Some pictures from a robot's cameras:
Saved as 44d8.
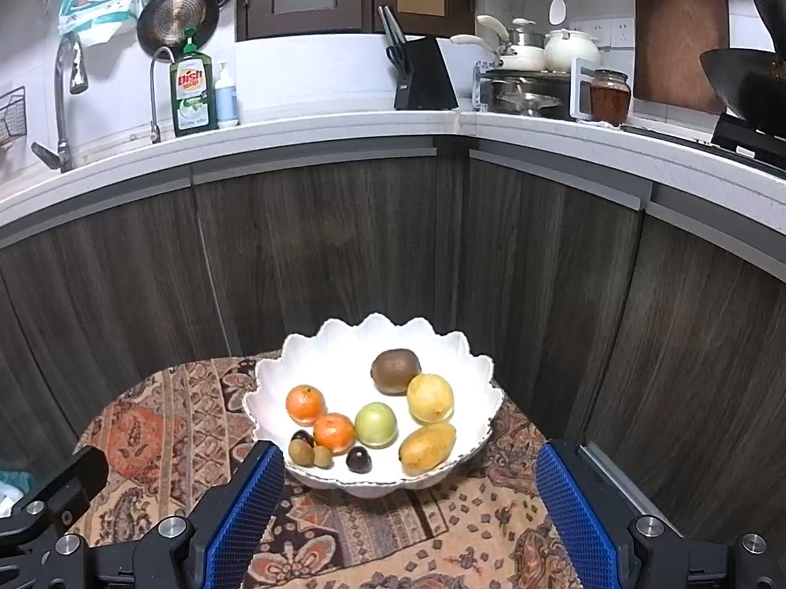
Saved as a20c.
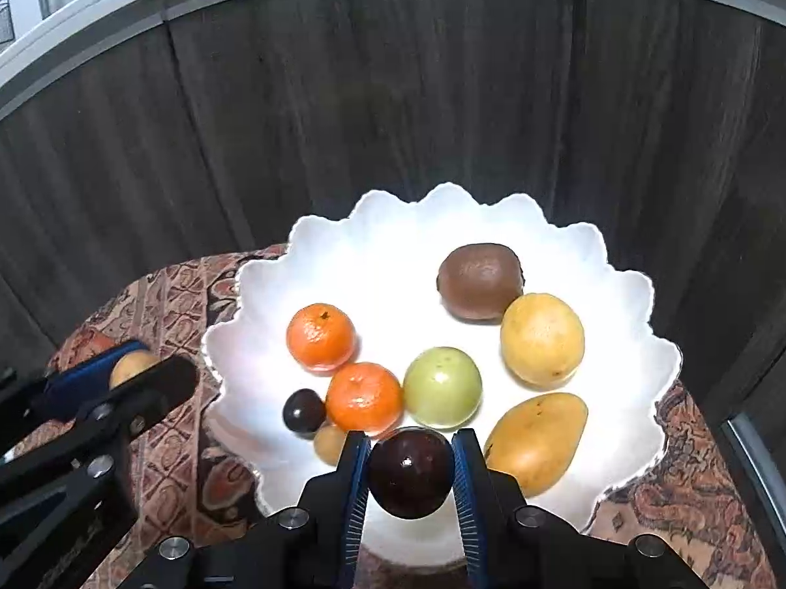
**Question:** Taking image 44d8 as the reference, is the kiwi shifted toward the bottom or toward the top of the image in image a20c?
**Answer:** toward the top

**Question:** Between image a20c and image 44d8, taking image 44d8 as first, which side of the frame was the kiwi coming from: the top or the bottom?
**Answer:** the bottom

